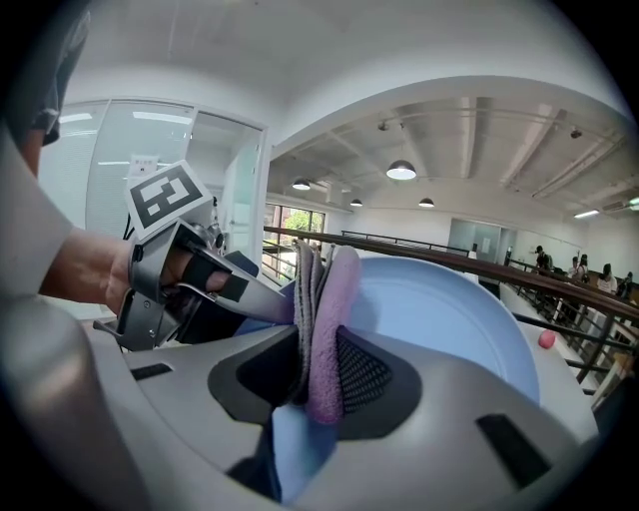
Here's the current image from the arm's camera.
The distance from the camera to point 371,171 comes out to 5.22 meters.
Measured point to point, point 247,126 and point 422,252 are 2.49 meters apart.
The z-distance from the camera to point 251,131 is 1.68 meters.
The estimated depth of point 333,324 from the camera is 0.09 meters.
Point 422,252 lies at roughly 0.79 meters from the camera.
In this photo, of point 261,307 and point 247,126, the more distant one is point 247,126.
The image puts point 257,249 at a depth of 2.05 meters.
